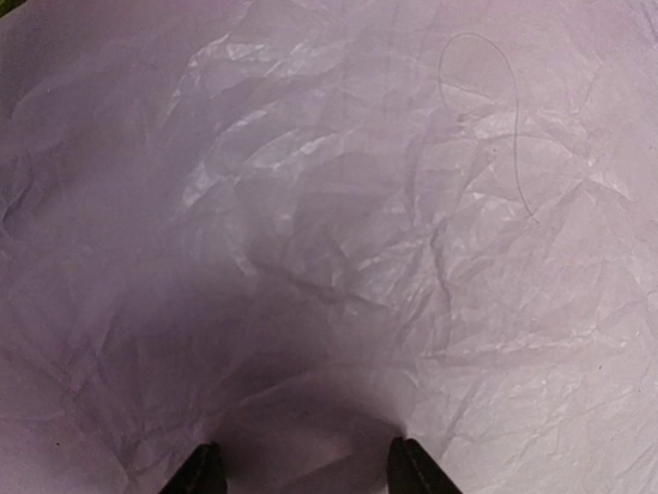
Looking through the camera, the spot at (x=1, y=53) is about 8.2 cm away.
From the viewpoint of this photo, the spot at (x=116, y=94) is 8.4 cm away.
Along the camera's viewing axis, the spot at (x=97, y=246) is 8.7 cm out.
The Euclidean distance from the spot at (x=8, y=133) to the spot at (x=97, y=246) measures 4.4 cm.
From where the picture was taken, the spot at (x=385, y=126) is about 8.6 cm away.
